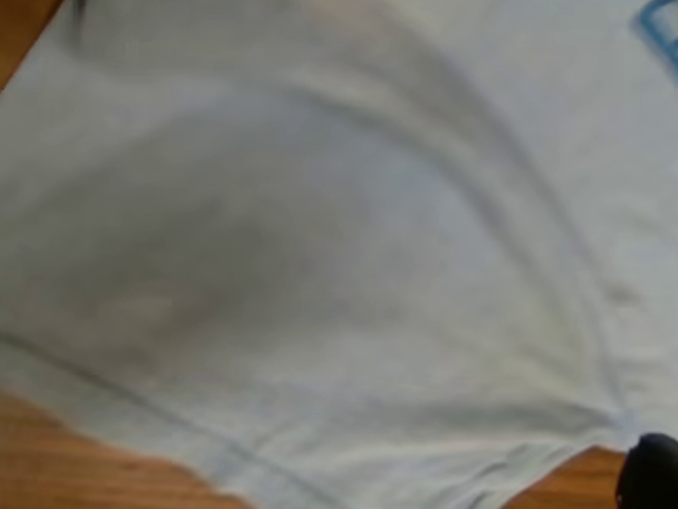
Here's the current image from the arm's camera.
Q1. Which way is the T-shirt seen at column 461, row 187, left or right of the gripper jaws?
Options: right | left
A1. right

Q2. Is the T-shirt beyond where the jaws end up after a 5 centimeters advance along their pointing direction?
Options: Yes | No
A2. Yes

